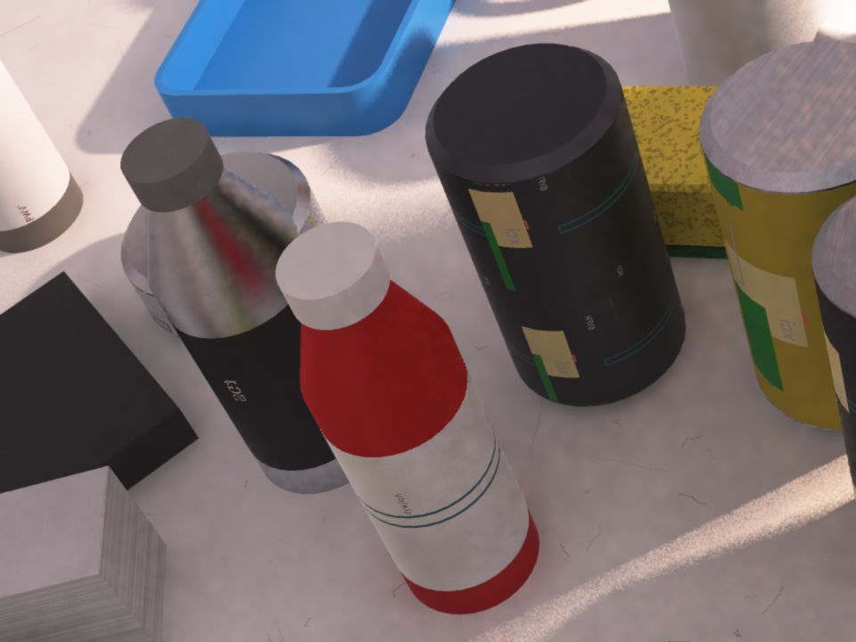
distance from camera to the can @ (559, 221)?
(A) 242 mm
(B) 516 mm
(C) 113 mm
B
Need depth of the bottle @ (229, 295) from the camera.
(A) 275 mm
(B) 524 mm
B
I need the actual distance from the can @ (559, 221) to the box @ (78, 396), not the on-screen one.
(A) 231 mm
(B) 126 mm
A
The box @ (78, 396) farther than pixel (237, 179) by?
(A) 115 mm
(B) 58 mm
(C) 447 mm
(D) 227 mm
A
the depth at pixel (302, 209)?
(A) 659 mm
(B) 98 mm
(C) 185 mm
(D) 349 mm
A
